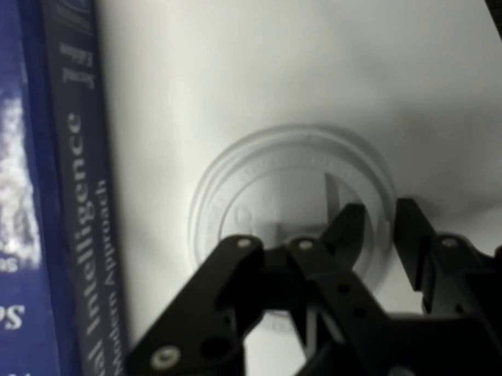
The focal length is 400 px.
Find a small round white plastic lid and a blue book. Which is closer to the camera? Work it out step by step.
Small round white plastic lid: pixel (279, 184), depth ~ 15.7 cm
Blue book: pixel (36, 315), depth ~ 12.3 cm
Comparison: 12.3 < 15.7
Answer: blue book
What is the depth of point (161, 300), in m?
0.171
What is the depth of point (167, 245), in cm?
16.8
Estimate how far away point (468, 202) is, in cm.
17.6
